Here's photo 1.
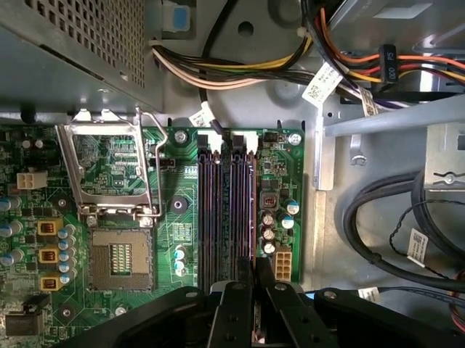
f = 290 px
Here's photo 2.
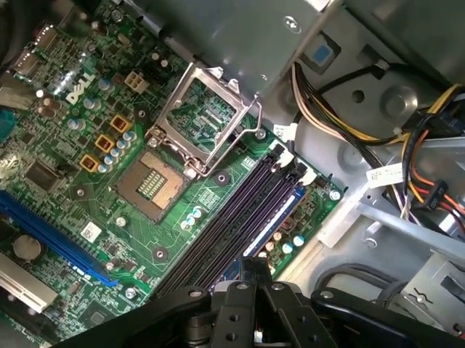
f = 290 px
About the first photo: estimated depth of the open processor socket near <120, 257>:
188 millimeters.
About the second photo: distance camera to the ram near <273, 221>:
194 millimeters.
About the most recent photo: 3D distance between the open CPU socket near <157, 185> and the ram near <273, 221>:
89 millimeters.
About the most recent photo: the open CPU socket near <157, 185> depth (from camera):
214 millimeters.
